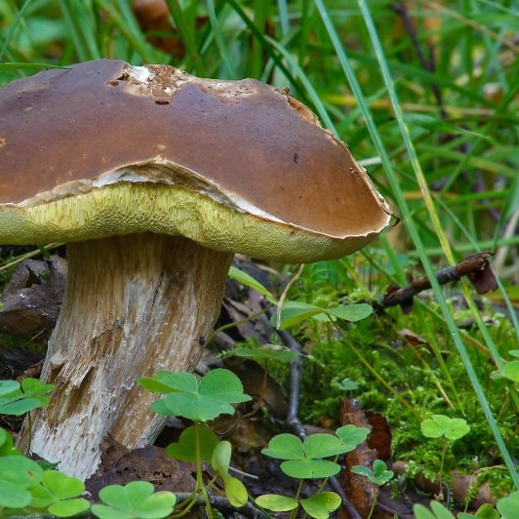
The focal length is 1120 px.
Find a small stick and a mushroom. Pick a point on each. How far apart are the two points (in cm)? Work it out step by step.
Small stick: pixel (444, 277), depth ≈ 39.1 cm
Mushroom: pixel (144, 219), depth ≈ 29.3 cm
Difference across the image ≈ 10.8 cm
Depth difference = 39.1 - 29.3 = 9.8 cm
Straight-line distance = √(difference across the image² + depth difference²) = √(10.8² + 9.8²) = 14.6 cm
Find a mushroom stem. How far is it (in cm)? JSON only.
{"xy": [122, 340], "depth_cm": 32.0}
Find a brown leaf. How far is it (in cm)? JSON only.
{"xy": [140, 468], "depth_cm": 31.6}
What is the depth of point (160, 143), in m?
0.287
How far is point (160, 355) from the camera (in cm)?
32.6
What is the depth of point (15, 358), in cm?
36.2
